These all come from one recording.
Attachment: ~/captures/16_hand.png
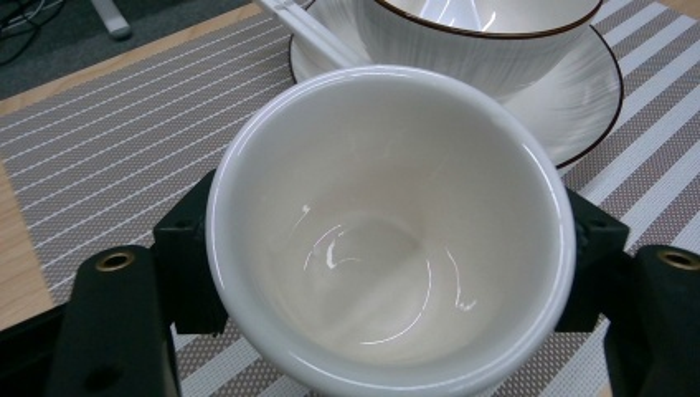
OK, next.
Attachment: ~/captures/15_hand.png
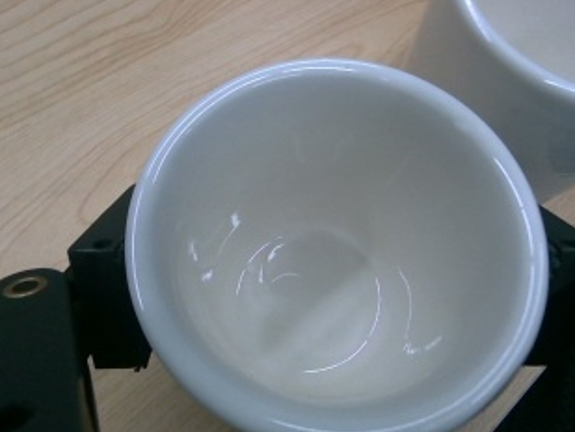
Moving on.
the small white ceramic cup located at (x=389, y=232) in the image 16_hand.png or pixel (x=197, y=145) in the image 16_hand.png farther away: pixel (x=197, y=145) in the image 16_hand.png
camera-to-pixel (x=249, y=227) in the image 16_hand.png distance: 84 mm
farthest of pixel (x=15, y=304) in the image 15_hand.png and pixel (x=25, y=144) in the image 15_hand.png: pixel (x=25, y=144) in the image 15_hand.png
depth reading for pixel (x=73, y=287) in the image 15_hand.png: 76 mm
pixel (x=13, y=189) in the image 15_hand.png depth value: 136 mm
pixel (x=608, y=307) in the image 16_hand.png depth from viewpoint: 77 mm
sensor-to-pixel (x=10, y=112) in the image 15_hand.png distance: 147 mm
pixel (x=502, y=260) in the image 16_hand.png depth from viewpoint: 85 mm
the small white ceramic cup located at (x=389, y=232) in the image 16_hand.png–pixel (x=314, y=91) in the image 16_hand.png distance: 48 mm
